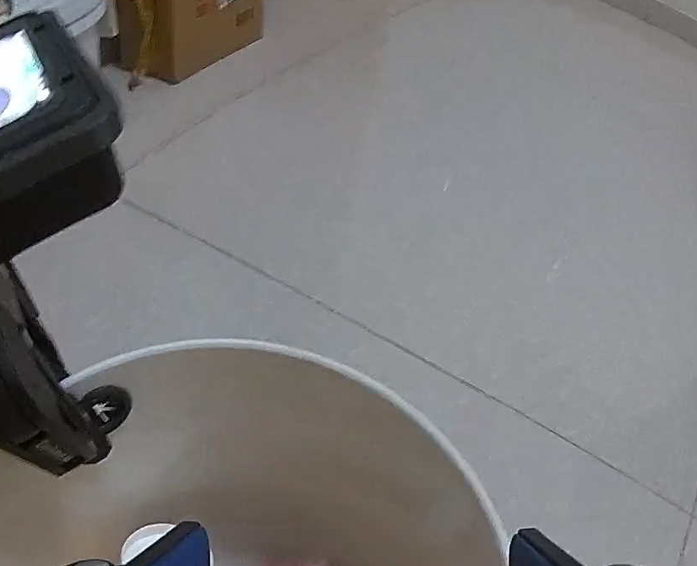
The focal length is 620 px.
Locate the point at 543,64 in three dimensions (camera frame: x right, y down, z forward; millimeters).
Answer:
(378, -445, 1166)

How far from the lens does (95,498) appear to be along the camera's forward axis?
1.048ft

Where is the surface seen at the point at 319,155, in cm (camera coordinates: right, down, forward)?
(-3.9, -17.2, 84.0)

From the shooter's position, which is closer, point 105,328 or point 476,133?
point 105,328

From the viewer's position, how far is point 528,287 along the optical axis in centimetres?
72.8

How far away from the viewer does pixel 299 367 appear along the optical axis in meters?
0.313

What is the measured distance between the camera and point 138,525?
357 millimetres

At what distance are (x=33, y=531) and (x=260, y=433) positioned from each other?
5.50 inches

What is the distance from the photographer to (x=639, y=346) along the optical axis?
2.274 ft

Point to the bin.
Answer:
(450, 454)

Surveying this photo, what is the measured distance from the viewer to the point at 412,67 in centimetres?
105.2

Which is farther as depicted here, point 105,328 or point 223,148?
point 223,148

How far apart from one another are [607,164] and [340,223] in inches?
19.07

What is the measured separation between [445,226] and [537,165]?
0.766 ft

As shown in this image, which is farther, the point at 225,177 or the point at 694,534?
the point at 225,177

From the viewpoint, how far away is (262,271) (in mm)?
684

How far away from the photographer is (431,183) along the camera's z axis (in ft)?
2.727

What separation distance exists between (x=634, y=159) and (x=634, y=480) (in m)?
0.617
